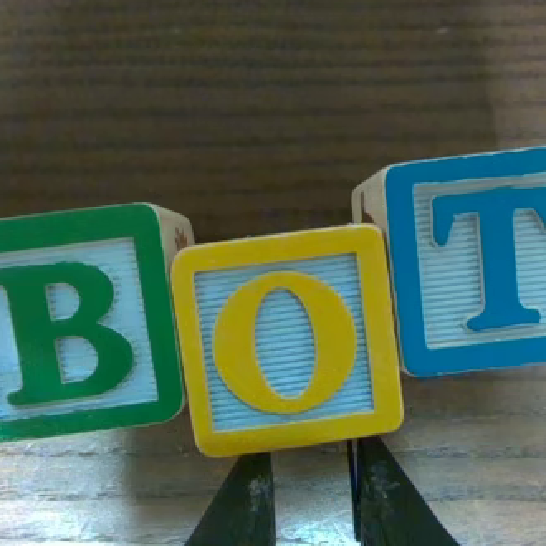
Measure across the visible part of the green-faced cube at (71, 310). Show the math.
True size ≈ 2.9 cm
Edge pixels: (60, 211), (86, 428)
Size in pixels = √((86 - 60)² + (428 - 211)²) = 219 px
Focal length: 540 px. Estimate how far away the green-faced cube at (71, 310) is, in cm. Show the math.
Distance from the camera = focal length · true size / size in pixels = 540 · 2.9 / 219 = 7.2 cm
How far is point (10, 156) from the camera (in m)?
0.10
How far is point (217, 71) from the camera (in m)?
0.10
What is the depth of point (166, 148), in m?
0.10
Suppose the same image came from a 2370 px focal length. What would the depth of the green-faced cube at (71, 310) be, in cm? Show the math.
Distance from the camera = focal length · true size / size in pixels = 2370 · 2.9 / 219 = 31.4 cm
